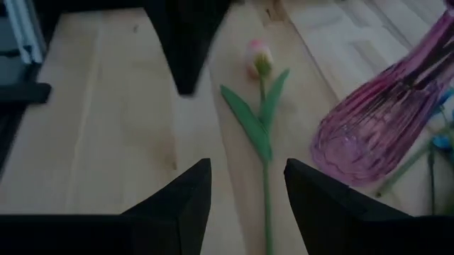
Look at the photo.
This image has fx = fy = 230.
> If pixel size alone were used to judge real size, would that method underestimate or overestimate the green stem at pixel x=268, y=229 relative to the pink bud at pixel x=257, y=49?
overestimate
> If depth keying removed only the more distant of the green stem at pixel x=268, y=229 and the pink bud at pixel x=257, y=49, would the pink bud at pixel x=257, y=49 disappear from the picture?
yes
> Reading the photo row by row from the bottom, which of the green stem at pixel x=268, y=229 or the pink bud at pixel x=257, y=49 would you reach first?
the green stem
